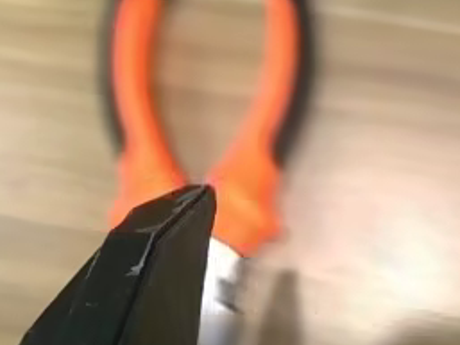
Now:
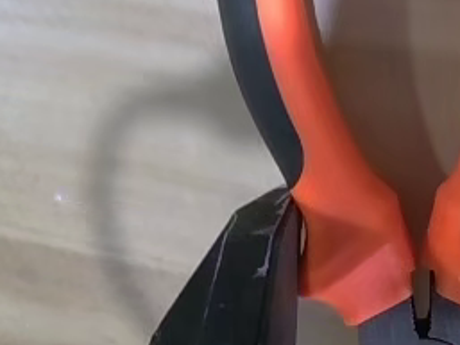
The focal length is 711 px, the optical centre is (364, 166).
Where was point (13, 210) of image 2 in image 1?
out of view
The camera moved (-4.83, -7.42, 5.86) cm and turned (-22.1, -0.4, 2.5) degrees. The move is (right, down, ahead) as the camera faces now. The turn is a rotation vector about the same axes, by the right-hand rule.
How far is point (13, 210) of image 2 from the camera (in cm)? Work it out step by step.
Same point in image 1: out of view, so can't triangulate
Depth by eye ≈ 13.3 cm
